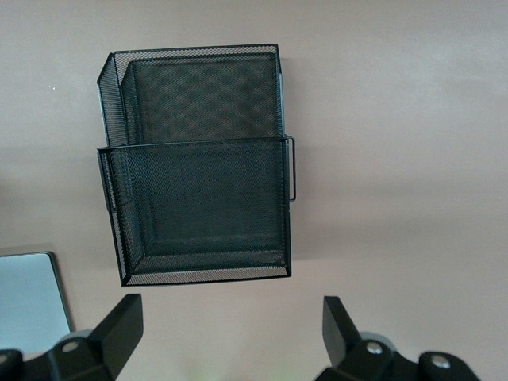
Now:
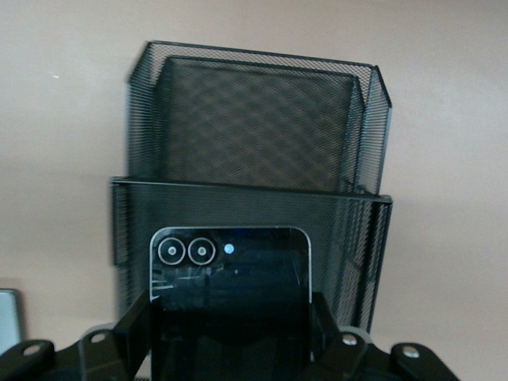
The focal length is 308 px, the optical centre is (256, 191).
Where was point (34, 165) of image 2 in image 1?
[48, 156]
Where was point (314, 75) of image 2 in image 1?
[243, 57]
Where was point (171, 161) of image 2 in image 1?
[147, 139]
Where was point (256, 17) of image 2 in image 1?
[191, 20]
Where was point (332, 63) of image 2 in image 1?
[254, 45]
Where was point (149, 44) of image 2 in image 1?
[111, 54]
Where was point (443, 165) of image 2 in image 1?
[358, 112]
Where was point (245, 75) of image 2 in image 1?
[190, 65]
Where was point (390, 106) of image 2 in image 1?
[280, 72]
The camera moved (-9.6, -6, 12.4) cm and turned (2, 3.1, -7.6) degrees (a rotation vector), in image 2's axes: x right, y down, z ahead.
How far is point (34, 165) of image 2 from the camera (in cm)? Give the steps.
In image 1: (48, 156)
Lens distortion: small
Corrected for the turn = (48, 156) rotated by (-2, -3.1, 7.6) degrees = (30, 136)
Disparity in y = 136 - 165 = -29 px
Pixels from centre = 136 - 191 = -55 px
Depth = (focal length · move down - pixels from centre · move ahead) / disparity = (308 · (-6) - (-55) · 12.4) / (-29) = (-1848 - (-682)) / (-29) = -1166 / (-29) = 40.2 cm
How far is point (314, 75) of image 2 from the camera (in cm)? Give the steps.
In image 1: (243, 57)
Lens distortion: small
Corrected for the turn = (243, 57) rotated by (-2, -3.1, 7.6) degrees = (244, 68)
Disparity in x = 244 - 314 = -70 px
Pixels from centre = 244 - 256 = -12 px
Depth = (focal length · move right - pixels from centre · move ahead) / disparity = (308 · (-9.6) - (-12) · 12.4) / (-70) = (-2956.8 - (-148.8)) / (-70) = -2808 / (-70) = 40.1 cm
